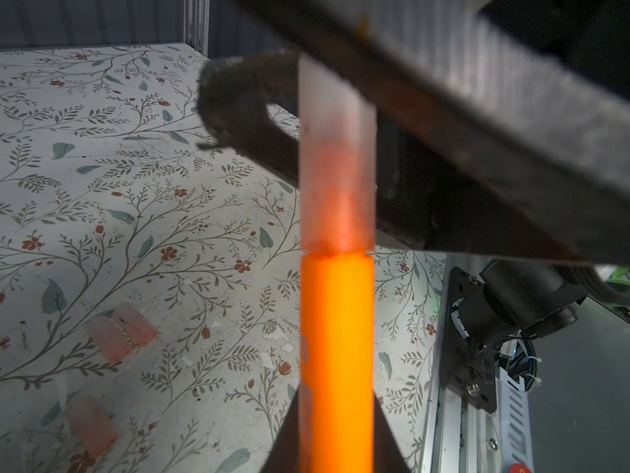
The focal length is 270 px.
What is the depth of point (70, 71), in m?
0.399
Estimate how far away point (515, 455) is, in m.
0.286
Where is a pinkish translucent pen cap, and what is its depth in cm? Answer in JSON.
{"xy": [136, 324], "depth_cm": 22.0}
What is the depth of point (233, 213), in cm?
34.9
